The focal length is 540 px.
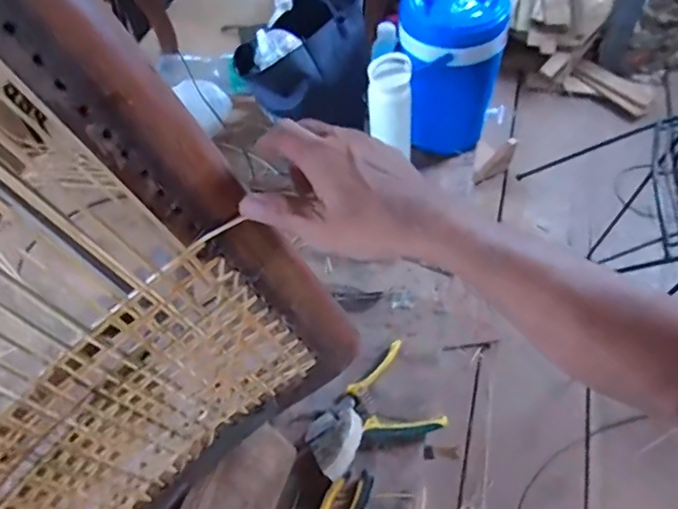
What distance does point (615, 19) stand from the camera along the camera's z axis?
209.0 centimetres

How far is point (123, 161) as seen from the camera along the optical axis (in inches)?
14.25

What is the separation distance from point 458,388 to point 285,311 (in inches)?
37.12

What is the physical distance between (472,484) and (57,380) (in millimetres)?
1127

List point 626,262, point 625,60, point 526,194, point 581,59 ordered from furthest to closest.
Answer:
point 625,60 → point 581,59 → point 526,194 → point 626,262

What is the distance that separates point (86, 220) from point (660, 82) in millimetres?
2376

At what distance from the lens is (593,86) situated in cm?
208.0

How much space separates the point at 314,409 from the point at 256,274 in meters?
0.349

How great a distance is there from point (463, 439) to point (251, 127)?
886 mm

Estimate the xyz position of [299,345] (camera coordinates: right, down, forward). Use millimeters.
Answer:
(-36, 86, 505)

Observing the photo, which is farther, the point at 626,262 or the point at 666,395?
the point at 626,262

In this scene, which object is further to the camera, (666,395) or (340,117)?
(340,117)

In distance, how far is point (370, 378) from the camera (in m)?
0.733

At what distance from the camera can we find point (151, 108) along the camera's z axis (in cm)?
36.0

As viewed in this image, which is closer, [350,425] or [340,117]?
[350,425]

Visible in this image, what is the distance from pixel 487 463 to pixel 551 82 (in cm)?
152.3

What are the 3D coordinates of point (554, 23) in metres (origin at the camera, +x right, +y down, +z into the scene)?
(0.848, -0.909, 2.105)

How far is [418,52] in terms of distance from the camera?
84.7 centimetres

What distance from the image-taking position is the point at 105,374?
43.2 centimetres

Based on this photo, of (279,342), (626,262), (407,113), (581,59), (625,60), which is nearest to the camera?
(279,342)

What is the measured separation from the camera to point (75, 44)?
0.326 meters

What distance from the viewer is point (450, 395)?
4.305 feet

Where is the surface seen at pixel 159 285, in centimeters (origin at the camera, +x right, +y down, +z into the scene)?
(-13.6, 2.4, 41.8)
